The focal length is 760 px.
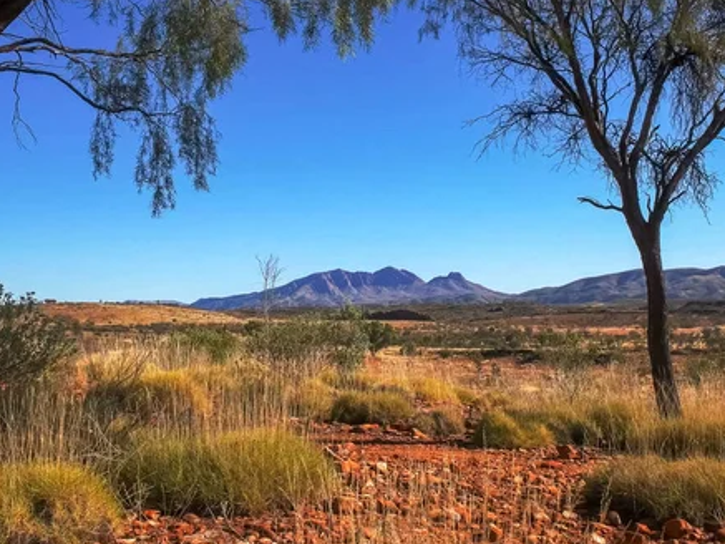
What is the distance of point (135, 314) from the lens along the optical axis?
70451 millimetres

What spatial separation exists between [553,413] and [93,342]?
1208cm

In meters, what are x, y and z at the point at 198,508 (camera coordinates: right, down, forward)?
(-1.25, 1.80, 5.71)

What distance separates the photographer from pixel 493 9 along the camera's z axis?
10.8m

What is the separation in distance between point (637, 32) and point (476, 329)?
53.7m

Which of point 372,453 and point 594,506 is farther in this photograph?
point 372,453

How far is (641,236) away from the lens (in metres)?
10.3

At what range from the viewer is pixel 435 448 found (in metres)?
8.76

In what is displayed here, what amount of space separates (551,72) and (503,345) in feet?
103

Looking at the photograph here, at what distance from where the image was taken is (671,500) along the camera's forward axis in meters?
6.01

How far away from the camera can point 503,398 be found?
1326 cm

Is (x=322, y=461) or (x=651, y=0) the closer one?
(x=322, y=461)

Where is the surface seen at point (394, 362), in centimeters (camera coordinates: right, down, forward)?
(94, 273, 2287)

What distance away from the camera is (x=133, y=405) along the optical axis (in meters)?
10.1

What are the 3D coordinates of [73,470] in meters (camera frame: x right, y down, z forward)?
(-2.06, 1.42, 5.34)

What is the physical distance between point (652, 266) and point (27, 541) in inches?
327

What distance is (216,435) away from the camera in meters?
6.47

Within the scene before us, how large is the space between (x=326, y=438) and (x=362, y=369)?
7.75 metres

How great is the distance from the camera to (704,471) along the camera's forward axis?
6363mm

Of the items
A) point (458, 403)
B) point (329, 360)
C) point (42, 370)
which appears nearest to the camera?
point (42, 370)

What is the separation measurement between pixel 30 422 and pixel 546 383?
1080cm

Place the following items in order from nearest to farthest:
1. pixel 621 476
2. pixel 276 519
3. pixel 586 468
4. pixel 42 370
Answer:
1. pixel 276 519
2. pixel 621 476
3. pixel 586 468
4. pixel 42 370

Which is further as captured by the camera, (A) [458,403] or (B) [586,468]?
(A) [458,403]
